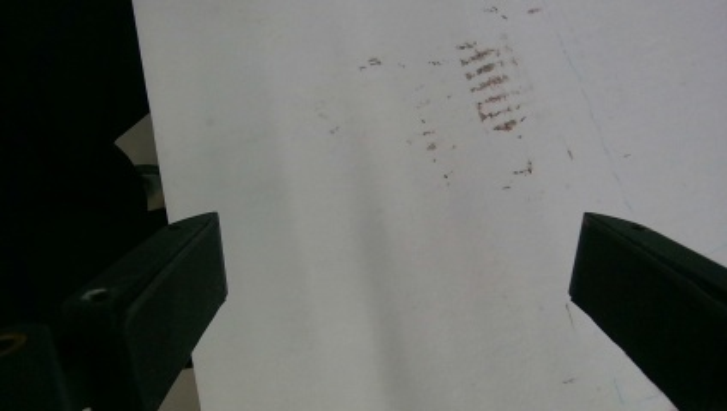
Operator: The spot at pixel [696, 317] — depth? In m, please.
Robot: It's 0.062 m away.
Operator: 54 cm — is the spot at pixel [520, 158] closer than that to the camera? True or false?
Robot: true
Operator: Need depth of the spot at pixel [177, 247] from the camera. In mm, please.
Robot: 77 mm.
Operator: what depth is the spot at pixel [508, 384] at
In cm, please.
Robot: I'd estimate 22.8 cm.
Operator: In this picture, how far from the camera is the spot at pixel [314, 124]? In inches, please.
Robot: The camera is 10.2 in from the spot at pixel [314, 124].
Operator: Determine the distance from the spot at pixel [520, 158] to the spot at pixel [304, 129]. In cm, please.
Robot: Looks like 15.0 cm.
